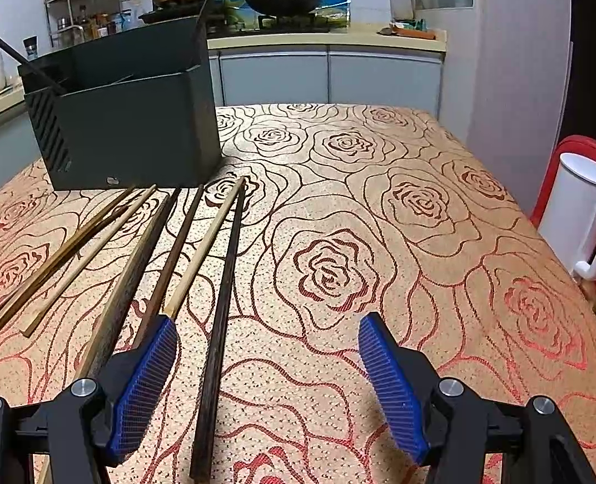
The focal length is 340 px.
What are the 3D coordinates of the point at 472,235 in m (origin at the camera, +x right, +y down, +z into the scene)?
(0.142, -0.005, 0.252)

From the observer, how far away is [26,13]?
2.699 feet

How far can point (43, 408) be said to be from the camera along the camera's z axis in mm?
63

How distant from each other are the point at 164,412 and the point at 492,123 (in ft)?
3.182

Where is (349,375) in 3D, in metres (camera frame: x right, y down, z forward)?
(0.027, 0.066, 0.160)

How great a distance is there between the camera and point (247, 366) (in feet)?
0.541

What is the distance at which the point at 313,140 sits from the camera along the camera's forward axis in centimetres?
41.2

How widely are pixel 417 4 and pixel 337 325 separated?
5.180 feet

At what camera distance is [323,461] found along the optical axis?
0.408 feet

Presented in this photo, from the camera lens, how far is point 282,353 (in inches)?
6.78

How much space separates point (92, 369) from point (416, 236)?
0.235 metres

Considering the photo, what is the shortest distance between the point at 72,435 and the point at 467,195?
1.116 feet

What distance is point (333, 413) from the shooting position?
5.65 inches

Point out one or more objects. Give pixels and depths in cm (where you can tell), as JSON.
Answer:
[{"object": "white plastic kettle", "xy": [584, 216]}, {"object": "black chopstick", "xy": [221, 316], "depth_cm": 18.7}]

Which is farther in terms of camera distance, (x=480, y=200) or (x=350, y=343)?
(x=480, y=200)

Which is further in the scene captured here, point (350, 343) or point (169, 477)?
point (350, 343)

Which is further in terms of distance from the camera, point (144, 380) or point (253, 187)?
point (253, 187)

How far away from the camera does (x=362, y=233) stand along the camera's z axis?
256mm
